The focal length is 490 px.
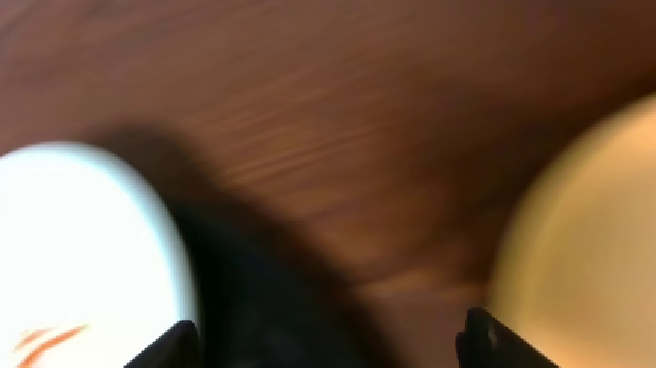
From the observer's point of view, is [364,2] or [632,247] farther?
[364,2]

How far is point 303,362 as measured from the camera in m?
0.205

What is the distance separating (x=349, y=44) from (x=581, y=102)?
0.118 meters

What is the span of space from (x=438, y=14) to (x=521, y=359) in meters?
0.214

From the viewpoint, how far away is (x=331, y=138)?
0.249 m

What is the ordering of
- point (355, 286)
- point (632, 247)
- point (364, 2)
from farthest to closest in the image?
point (364, 2), point (355, 286), point (632, 247)

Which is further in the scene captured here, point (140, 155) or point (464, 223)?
point (140, 155)

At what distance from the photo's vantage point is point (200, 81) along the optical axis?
0.291m

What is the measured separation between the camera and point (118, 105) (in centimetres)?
30.7

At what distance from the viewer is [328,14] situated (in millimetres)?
276

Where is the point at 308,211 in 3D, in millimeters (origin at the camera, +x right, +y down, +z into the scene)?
(-10, 13, 240)

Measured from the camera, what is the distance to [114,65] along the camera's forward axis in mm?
322

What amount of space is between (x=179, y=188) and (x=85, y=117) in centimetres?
9.8

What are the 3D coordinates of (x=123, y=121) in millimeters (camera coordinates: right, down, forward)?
(-127, -39, 301)

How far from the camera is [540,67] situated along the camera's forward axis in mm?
225

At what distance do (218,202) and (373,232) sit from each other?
0.086 metres

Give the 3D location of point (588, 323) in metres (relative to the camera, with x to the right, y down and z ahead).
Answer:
(0.094, 0.050, 0.179)

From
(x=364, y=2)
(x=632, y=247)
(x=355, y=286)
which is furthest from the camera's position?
(x=364, y=2)

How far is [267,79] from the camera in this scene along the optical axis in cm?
27.5

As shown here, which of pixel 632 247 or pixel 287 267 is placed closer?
pixel 632 247

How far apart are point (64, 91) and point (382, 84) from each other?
0.223 metres

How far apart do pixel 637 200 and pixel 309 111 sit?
15.2cm

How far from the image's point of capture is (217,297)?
226mm
